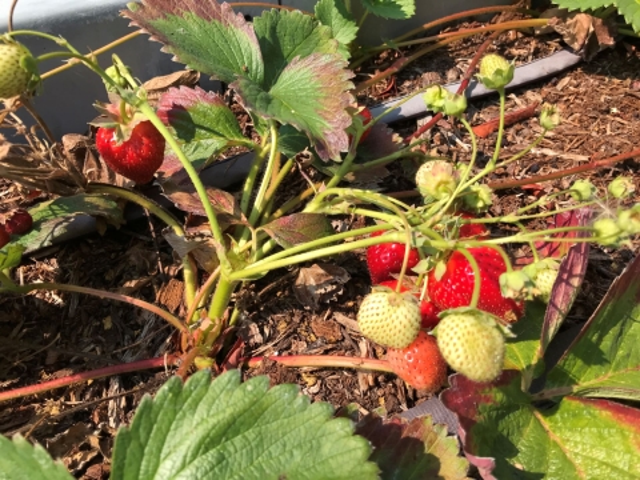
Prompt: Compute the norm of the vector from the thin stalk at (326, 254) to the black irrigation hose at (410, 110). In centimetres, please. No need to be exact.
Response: 18

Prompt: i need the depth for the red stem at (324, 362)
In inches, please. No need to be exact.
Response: 15

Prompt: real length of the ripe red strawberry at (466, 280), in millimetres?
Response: 35

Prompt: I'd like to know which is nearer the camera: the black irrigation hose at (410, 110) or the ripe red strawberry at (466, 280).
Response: ripe red strawberry

